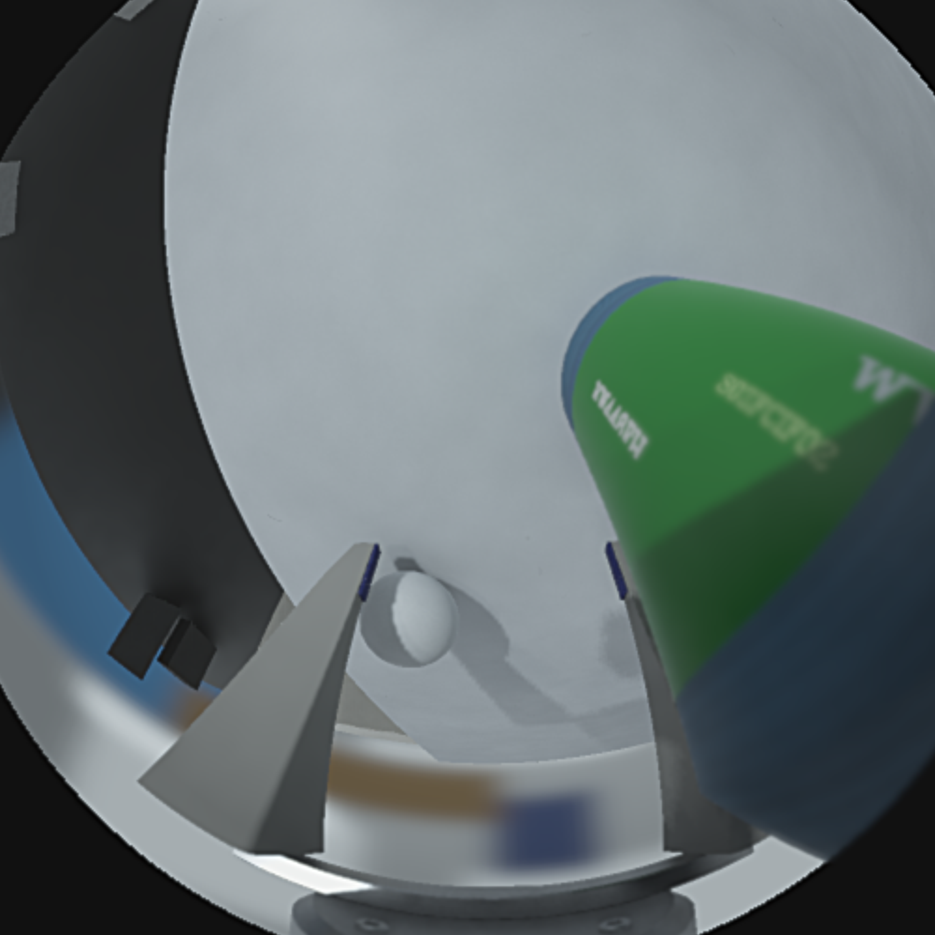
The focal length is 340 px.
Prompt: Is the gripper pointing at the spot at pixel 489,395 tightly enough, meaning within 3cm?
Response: nope

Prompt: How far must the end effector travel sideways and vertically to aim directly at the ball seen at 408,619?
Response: left: 2.7cm; down: 1.5cm

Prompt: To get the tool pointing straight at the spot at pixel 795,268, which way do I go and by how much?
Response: right: 10.0cm; up: 9.9cm

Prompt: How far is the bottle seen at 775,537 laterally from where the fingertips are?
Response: right: 2.1cm

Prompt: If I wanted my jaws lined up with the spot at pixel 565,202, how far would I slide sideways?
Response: right: 1.8cm

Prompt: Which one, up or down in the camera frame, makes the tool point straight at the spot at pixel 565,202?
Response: up

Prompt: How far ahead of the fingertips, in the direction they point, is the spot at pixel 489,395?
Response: 1.0cm

